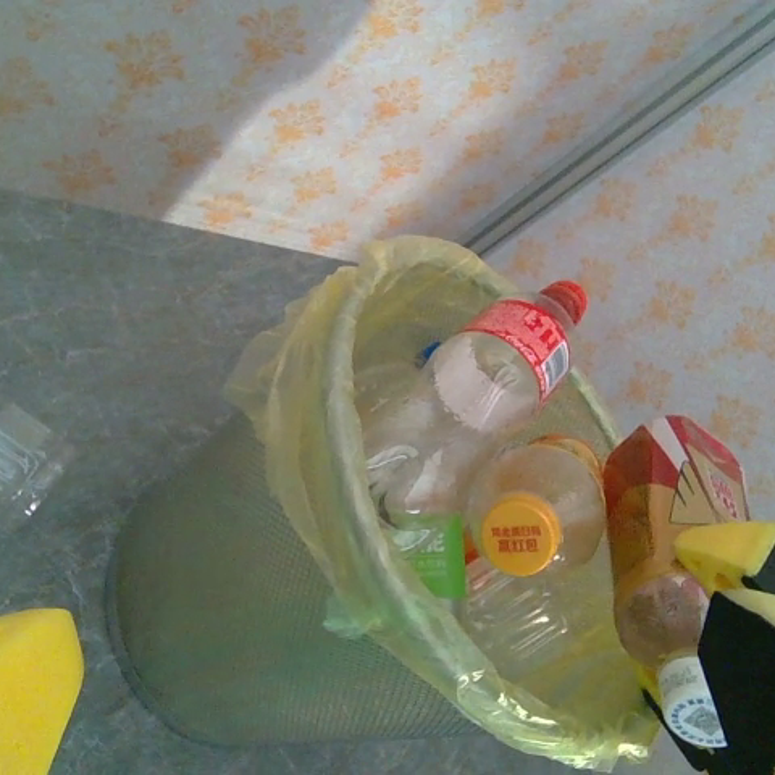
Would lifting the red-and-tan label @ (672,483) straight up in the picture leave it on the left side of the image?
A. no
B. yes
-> A
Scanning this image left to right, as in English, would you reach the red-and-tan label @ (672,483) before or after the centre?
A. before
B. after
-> B
